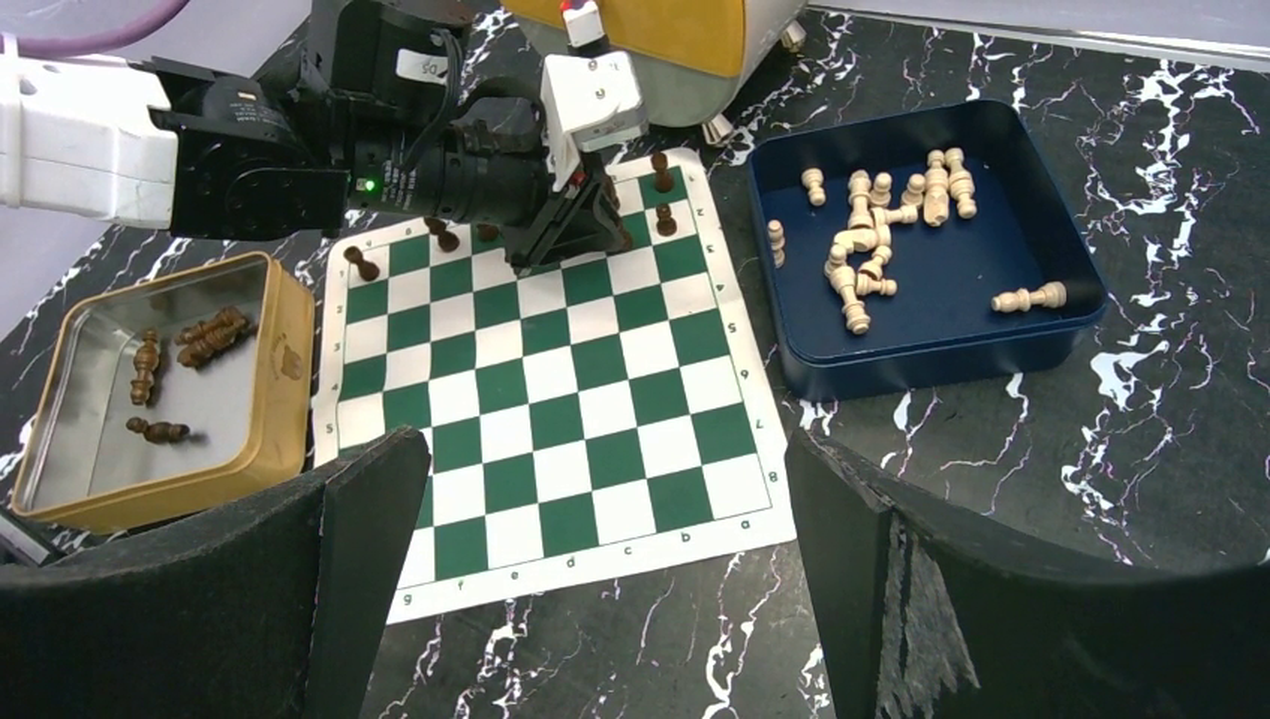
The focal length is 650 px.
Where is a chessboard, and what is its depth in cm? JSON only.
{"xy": [575, 378], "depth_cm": 46.7}
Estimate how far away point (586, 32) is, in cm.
33.8
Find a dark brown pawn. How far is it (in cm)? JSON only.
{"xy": [160, 433], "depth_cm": 49.2}
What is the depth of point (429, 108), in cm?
34.1
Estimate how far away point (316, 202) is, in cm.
33.1
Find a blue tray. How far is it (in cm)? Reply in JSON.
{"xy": [950, 315], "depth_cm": 43.5}
